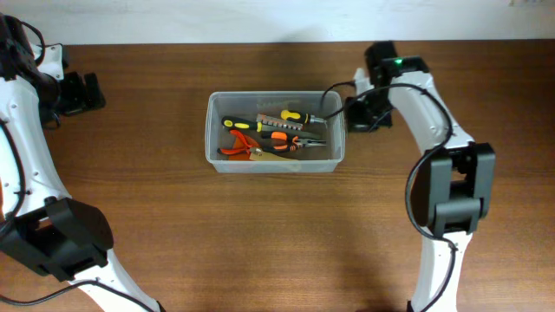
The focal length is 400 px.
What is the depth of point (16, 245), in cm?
45.5
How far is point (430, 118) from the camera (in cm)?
59.2
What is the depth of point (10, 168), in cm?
46.8
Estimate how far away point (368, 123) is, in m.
0.845
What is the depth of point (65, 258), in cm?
50.9
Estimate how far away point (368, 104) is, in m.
0.806
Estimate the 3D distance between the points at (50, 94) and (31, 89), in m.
0.109
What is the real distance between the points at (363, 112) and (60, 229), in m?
0.595
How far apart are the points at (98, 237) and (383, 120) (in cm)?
60.6
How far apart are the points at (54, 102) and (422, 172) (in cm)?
58.8
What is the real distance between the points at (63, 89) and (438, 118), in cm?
60.5
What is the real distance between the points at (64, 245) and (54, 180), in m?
0.086
